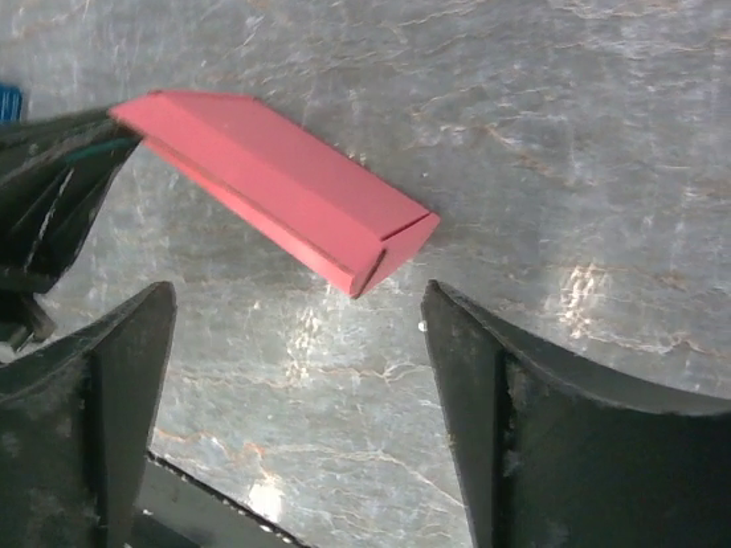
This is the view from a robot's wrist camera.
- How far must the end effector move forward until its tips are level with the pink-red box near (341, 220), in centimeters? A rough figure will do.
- 5cm
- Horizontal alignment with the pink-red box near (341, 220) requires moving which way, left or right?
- Right
